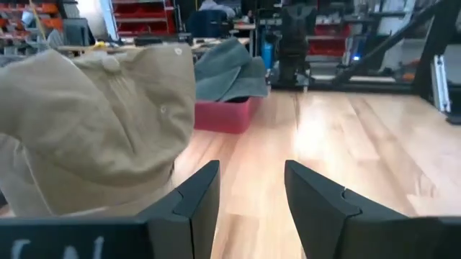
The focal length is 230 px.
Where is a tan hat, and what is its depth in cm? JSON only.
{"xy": [96, 108], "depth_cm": 18.0}
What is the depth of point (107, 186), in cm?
19.2
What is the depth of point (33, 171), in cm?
16.9
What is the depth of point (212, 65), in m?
0.531
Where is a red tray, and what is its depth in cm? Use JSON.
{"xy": [221, 117], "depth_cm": 48.0}
